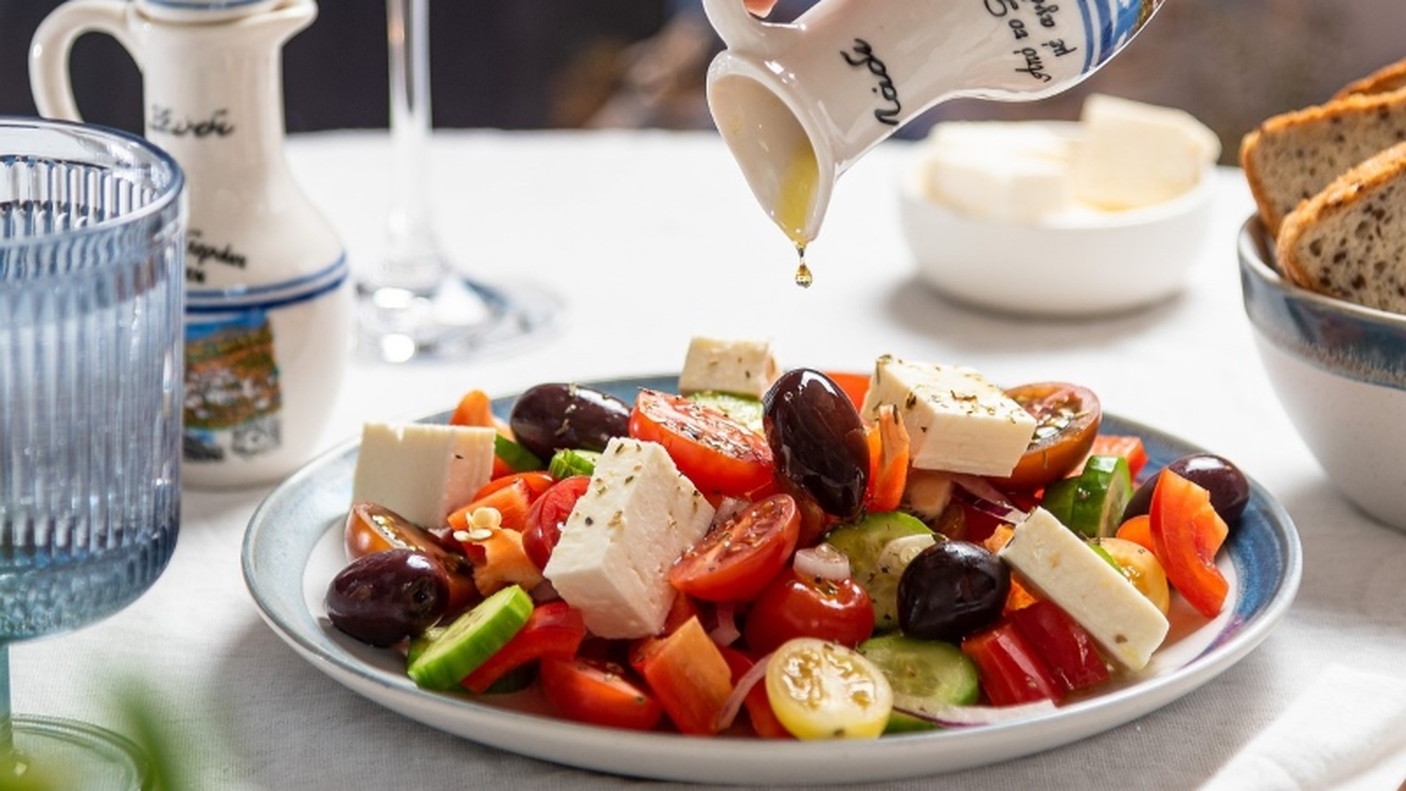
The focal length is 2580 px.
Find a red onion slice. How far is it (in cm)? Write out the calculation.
Pixel: (971, 712)
Endpoints: (893, 709), (1055, 711)
Apparent size = sqrt((1055 - 893)^2 + (711 - 709)^2) = 162 px
Real size: about 3.4 cm
Distance from the camera = focal length * real size / apparent size = 2580 * 3.4 / 162 = 54.1 cm
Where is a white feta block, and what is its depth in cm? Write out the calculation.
Pixel: (628, 540)
Endpoints: (598, 635), (658, 445)
Apparent size = sqrt((658 - 598)^2 + (635 - 445)^2) = 199 px
Real size: about 4.4 cm
Distance from the camera = focal length * real size / apparent size = 2580 * 4.4 / 199 = 57.0 cm
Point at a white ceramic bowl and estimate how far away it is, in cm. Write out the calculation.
Pixel: (1057, 252)
Endpoints: (913, 252), (1197, 255)
Apparent size = sqrt((1197 - 913)^2 + (255 - 252)^2) = 284 px
Real size: about 9.4 cm
Distance from the camera = focal length * real size / apparent size = 2580 * 9.4 / 284 = 85.4 cm
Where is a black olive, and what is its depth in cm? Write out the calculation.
Pixel: (818, 440)
Endpoints: (786, 373), (853, 515)
Apparent size = sqrt((853 - 786)^2 + (515 - 373)^2) = 157 px
Real size: about 3.6 cm
Distance from the camera = focal length * real size / apparent size = 2580 * 3.6 / 157 = 59.2 cm
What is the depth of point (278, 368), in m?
0.706
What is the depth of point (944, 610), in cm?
56.5
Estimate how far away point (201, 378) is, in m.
0.698
